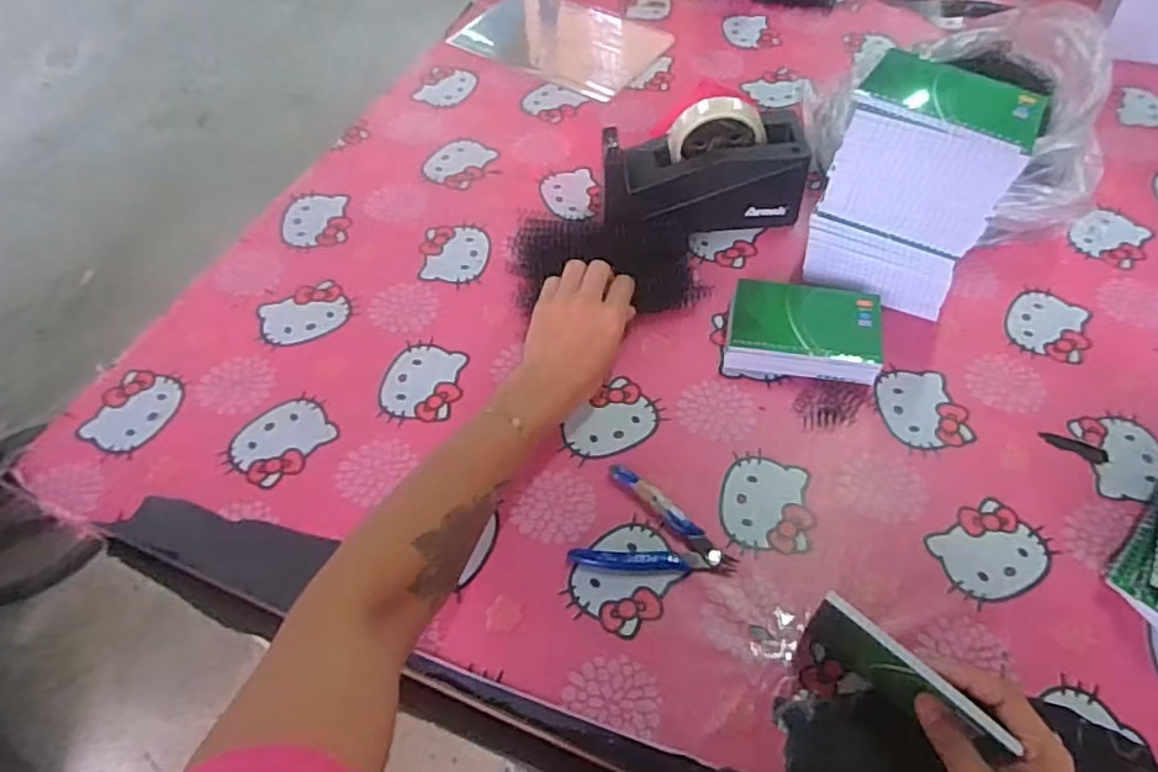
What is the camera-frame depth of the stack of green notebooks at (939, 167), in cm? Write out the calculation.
Edge pixels: (963, 68), (884, 307)
True span across the view ≈ 22.3 cm
Apparent span = √((963 - 884)² + (307 - 68)²) = 252 px
Focal length ≈ 710 px
Distance = focal length × true span / apparent span = 710 × 22.3 / 252 = 62.8 cm
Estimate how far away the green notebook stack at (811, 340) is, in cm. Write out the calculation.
Edge pixels: (726, 327), (883, 339)
True span across the view ≈ 14.2 cm
Apparent span = √((883 - 726)² + (339 - 327)²) = 157 px
Distance = focal length × true span / apparent span = 710 × 14.2 / 157 = 64.2 cm
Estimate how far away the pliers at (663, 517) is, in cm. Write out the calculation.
Edge pixels: (570, 559), (732, 560)
True span across the view ≈ 12.3 cm
Apparent span = √((732 - 570)² + (560 - 559)²) = 162 px
Distance = focal length × true span / apparent span = 710 × 12.3 / 162 = 53.9 cm
